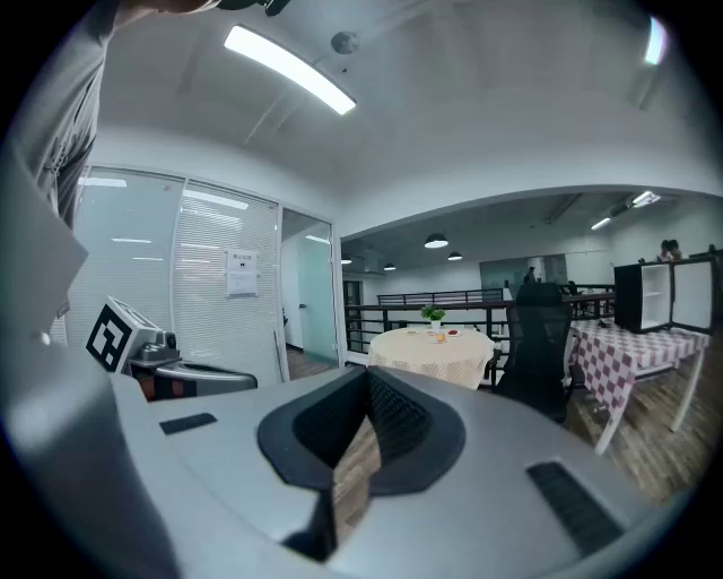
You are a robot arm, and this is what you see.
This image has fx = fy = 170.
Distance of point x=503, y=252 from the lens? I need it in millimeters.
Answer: 5012 mm from the camera.
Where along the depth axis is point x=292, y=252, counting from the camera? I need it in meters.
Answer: 3.41 m, roughly.
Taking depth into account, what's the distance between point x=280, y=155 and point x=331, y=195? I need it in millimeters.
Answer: Somewhere around 1057 mm.
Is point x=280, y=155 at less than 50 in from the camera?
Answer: No.
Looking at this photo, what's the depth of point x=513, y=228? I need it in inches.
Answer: Depth: 187 in.
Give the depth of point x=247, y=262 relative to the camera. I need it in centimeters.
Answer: I'd say 163 cm.
